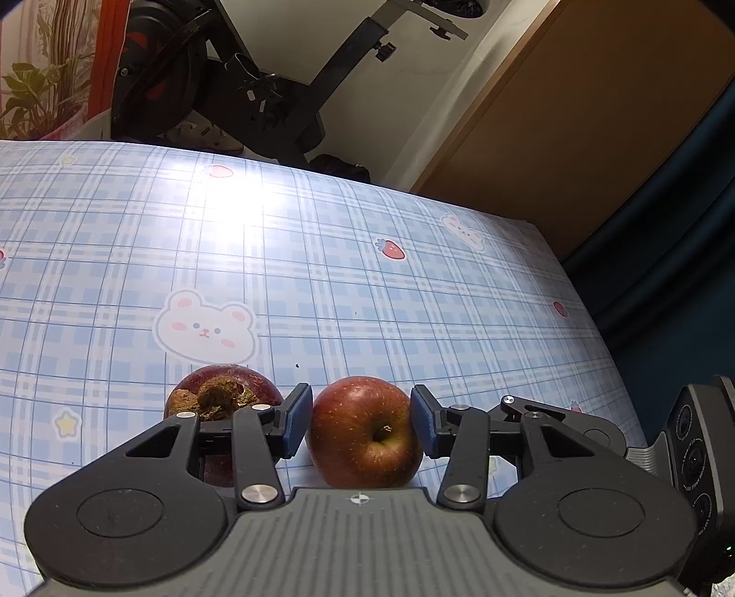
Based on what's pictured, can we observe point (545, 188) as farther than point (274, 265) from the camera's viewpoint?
Yes

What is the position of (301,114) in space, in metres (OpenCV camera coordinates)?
(-0.151, -0.507, 0.776)

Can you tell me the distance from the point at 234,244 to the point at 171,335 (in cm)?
8.9

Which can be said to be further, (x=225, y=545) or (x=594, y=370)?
(x=594, y=370)

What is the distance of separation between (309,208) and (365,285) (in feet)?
0.303

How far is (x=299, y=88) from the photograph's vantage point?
723mm

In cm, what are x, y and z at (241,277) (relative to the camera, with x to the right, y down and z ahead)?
(-8.3, -2.3, 23.0)

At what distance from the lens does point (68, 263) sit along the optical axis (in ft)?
0.555

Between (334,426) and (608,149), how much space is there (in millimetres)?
591

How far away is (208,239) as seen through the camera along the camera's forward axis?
0.770 feet

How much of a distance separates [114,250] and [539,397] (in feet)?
1.260

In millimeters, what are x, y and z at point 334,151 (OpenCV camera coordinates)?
(-93, -581, 1157)

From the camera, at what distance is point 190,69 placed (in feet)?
2.225

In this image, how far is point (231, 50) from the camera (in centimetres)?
64.0

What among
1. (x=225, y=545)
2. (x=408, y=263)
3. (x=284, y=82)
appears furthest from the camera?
(x=284, y=82)

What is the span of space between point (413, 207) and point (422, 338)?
0.183m

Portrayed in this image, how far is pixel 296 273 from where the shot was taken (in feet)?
0.833

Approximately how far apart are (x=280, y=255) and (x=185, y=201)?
0.094 meters

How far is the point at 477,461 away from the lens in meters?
0.071

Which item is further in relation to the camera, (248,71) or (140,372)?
(248,71)

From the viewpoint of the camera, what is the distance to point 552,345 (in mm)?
356

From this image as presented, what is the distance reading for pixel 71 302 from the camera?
6.26 inches

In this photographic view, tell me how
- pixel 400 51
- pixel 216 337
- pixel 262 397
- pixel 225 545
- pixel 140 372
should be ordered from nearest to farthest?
pixel 225 545, pixel 262 397, pixel 140 372, pixel 216 337, pixel 400 51
